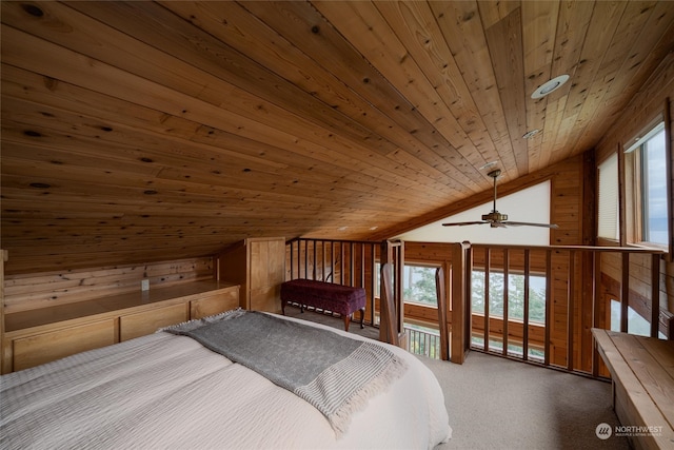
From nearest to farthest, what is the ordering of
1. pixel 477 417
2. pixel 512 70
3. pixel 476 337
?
pixel 512 70
pixel 477 417
pixel 476 337

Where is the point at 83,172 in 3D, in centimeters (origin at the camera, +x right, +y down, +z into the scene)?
(-134, -28, 144)

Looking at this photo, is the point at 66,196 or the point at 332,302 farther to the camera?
the point at 332,302

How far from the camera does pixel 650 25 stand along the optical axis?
4.63 feet

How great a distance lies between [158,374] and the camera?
4.05ft

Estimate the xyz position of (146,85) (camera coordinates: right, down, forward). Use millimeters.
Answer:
(-758, -555, 1080)

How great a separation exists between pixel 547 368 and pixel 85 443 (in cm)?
294

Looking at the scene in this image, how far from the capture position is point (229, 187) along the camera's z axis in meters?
2.09

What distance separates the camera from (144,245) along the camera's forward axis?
259 cm

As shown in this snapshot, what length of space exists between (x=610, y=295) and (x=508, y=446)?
310cm

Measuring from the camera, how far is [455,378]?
2148 millimetres

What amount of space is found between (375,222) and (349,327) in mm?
2306

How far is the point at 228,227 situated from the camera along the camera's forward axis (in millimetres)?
2875

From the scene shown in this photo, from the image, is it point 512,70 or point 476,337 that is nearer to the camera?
point 512,70

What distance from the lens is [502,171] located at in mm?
3986

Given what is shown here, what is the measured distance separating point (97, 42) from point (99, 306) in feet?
8.11

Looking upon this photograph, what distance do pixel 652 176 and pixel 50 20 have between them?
401cm

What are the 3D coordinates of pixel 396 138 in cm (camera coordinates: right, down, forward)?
(45, -66, 206)

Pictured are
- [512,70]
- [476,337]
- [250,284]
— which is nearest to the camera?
[512,70]

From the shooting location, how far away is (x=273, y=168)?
6.64ft

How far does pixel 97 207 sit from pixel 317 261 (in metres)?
3.96

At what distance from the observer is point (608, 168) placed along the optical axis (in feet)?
11.9

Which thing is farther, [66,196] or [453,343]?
[453,343]
